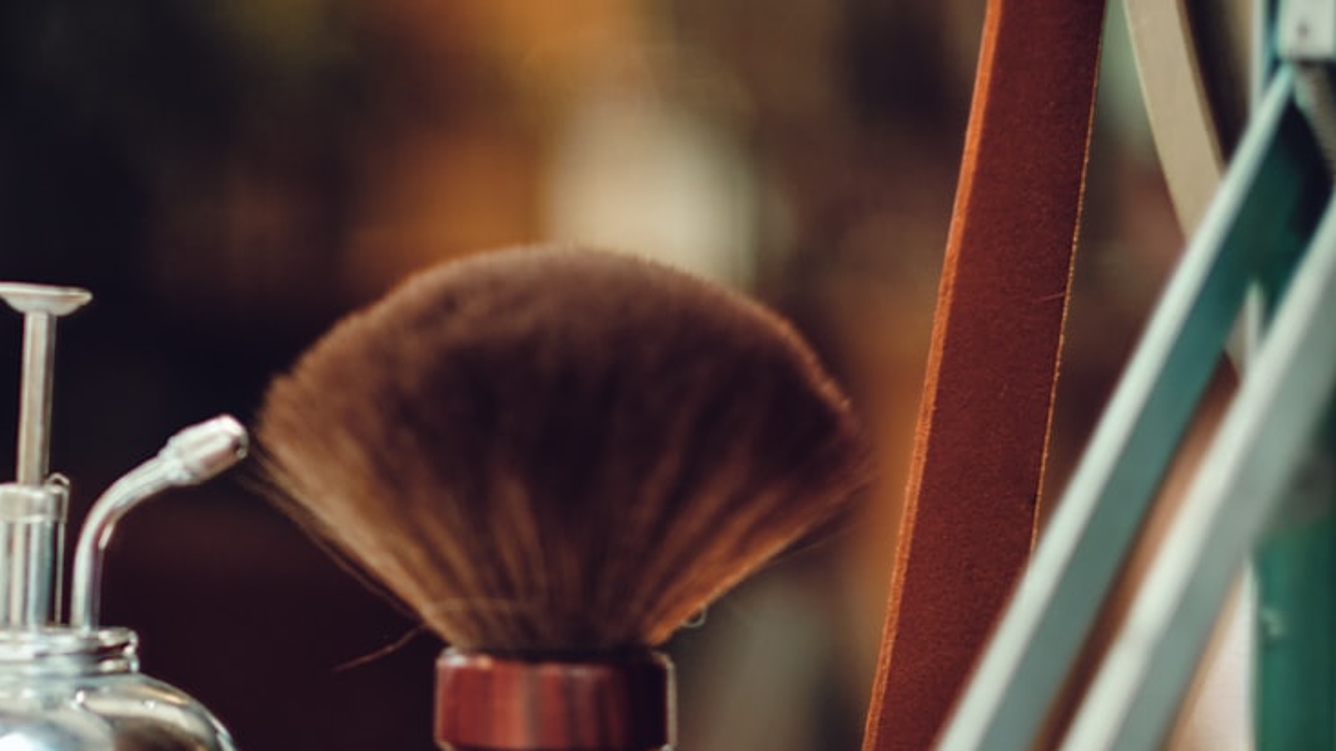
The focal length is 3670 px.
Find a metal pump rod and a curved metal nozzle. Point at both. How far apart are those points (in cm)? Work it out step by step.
Metal pump rod: pixel (31, 484), depth ≈ 69.4 cm
Curved metal nozzle: pixel (142, 486), depth ≈ 69.5 cm
Difference across the image ≈ 2.1 cm
Depth difference = 69.5 - 69.4 = 0.1 cm
Total distance = √(difference across the image² + depth difference²) = √(2.1² + 0.1²) = 2.1 cm
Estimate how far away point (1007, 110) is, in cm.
70.5
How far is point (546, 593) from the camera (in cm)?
65.0
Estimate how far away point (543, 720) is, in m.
0.649
